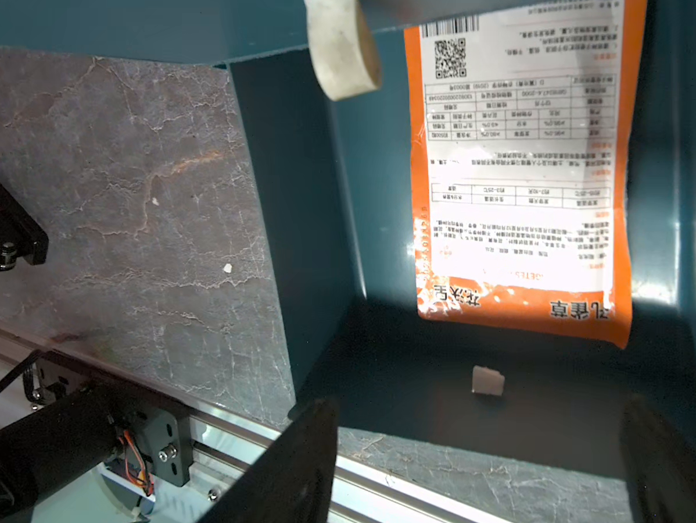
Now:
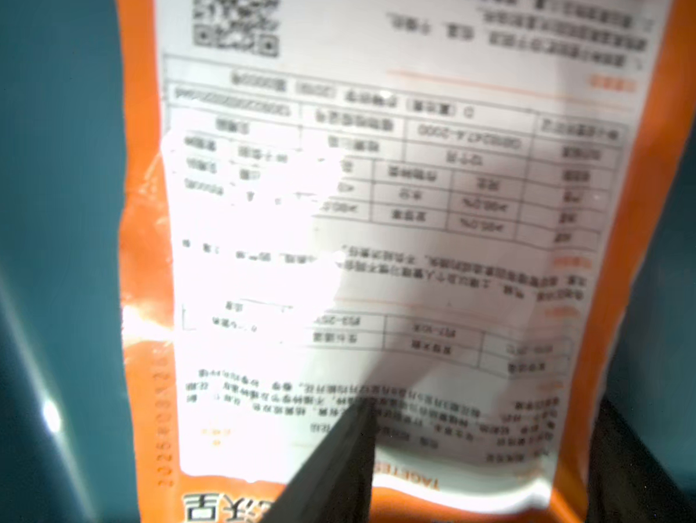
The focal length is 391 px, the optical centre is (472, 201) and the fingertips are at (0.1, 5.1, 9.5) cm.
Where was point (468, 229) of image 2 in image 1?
[548, 136]
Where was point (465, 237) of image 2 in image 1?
[548, 140]
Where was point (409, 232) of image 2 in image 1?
[523, 142]
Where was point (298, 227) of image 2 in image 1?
[476, 146]
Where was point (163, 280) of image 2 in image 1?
[425, 178]
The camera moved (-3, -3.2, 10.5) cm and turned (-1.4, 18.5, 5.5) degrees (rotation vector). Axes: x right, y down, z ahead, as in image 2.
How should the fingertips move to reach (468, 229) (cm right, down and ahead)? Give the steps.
In image 1: (548, 136)
Lens distortion: small, but non-square pixels can throw off triangulation
Depth by eye ≈ 7.8 cm
Right of the camera = (x - centre x) × depth / focal length = (468 - 472) × 7.8 / 391 = -0.1 cm
Down from the camera = (y - centre y) × depth / focal length = (229 - 201) × 7.8 / 391 = 0.6 cm
Offset = (right, down, depth) - fingertips = (-0.1, 0.6, 7.8) - (0.1, 5.1, 9.5) = (-0.2, -4.5, -1.7) cm
Would closing now pinch that exact spot? no
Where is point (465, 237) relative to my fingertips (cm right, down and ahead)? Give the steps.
In image 1: (548, 140)
Lens distortion: small, but non-square pixels can throw off triangulation
Depth by eye ≈ 7.8 cm
Right of the camera = (x - centre x) × depth / focal length = (465 - 472) × 7.8 / 391 = -0.1 cm
Down from the camera = (y - centre y) × depth / focal length = (237 - 201) × 7.8 / 391 = 0.7 cm
Offset = (right, down, depth) - fingertips = (-0.1, 0.7, 7.8) - (0.1, 5.1, 9.5) = (-0.2, -4.4, -1.7) cm
Would closing now pinch that exact spot? no
